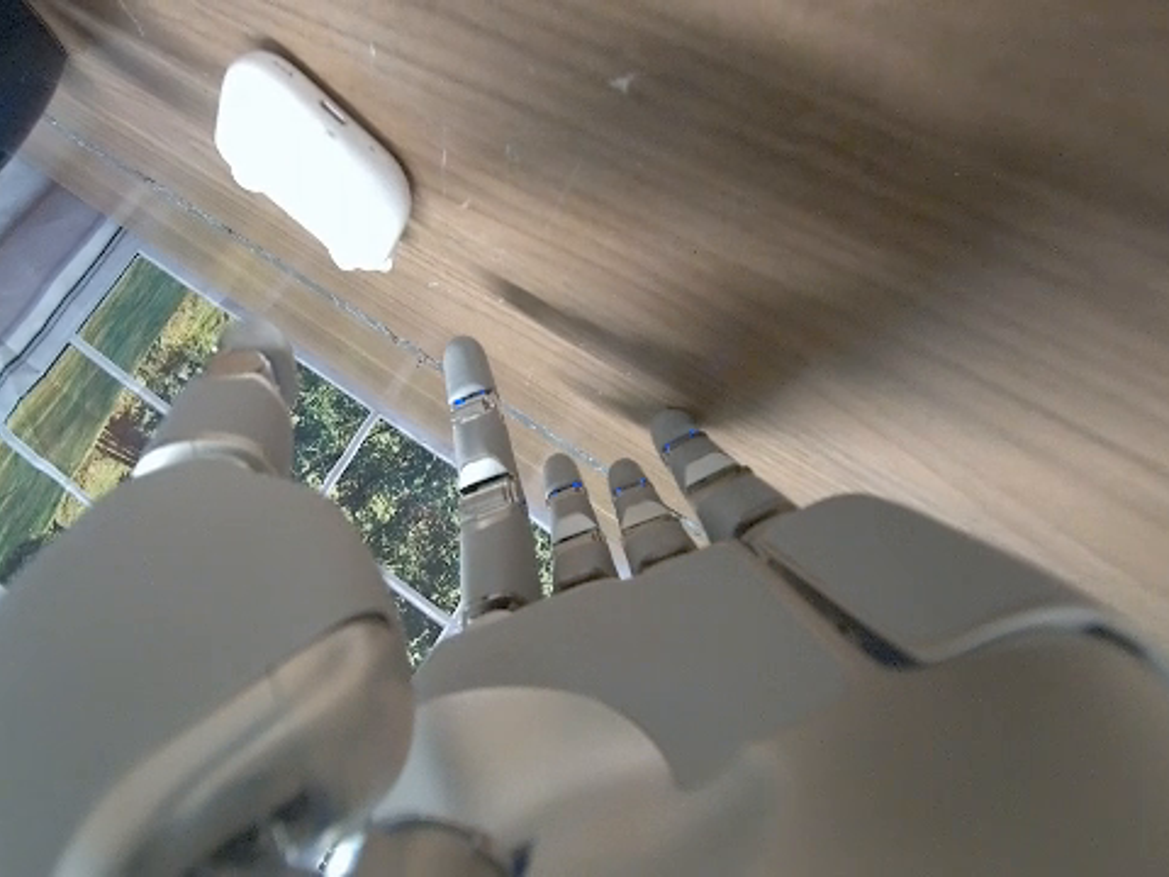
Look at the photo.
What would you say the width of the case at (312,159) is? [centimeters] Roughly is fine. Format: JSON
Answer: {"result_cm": 4}
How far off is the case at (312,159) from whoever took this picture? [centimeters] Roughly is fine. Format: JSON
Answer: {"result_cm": 16}
